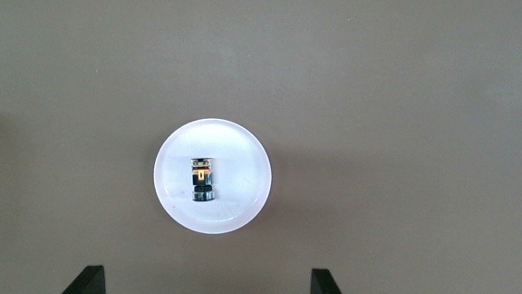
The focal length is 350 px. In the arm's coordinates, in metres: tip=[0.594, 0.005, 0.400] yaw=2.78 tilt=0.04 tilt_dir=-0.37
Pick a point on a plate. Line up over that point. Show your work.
Plate: pixel (245, 174)
Going straight down, the gripper lands at: (233, 158)
Offset right in the image ≈ 0.018 m
Offset up in the image ≈ -0.027 m
Image right, in the arm's axes = (cos(yaw), sin(yaw)) = (cos(2.78), sin(2.78)) = (-0.935, 0.354)
Image up, in the arm's axes = (-sin(yaw), cos(yaw)) = (-0.354, -0.935)
Move = offset right · image right + offset up · image up = 0.018 · (-0.935, 0.354) + (-0.027) · (-0.354, -0.935) = (-0.007, 0.032) m
Goal = tip + move = (0.594, 0.005) + (-0.007, 0.032) = (0.587, 0.037) m
Length of the move = √((-0.007)² + 0.032²) = 0.033 m
Lined up to begin with (within 0.02 m)? 0.033 ≥ 0.02, so no
